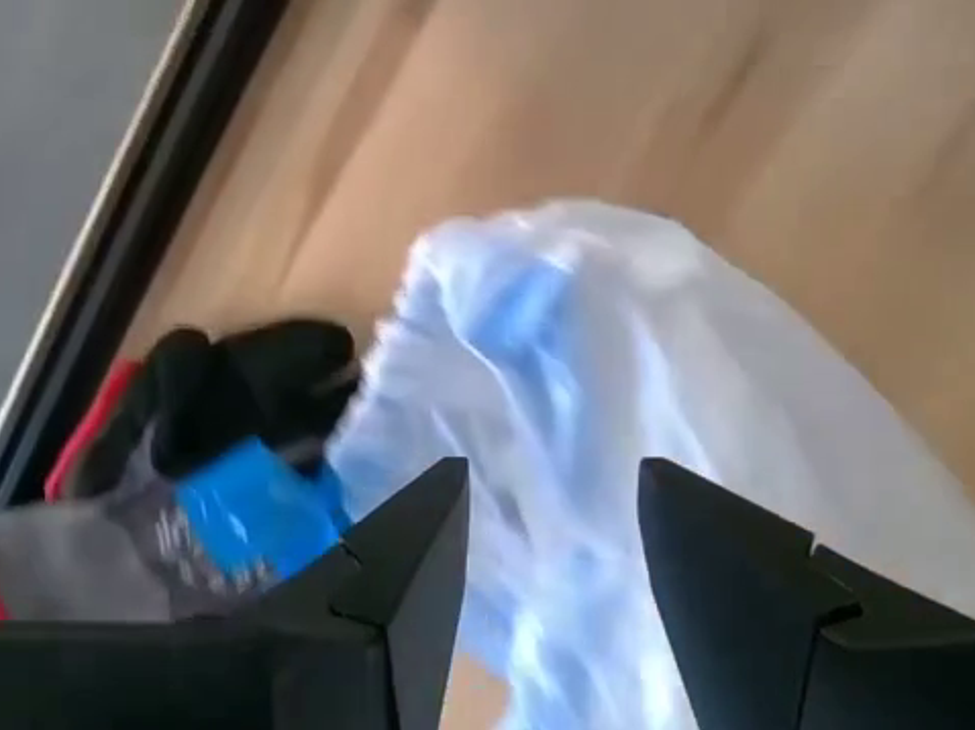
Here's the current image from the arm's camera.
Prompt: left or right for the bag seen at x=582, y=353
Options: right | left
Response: right

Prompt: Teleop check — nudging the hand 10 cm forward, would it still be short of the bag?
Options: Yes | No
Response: No

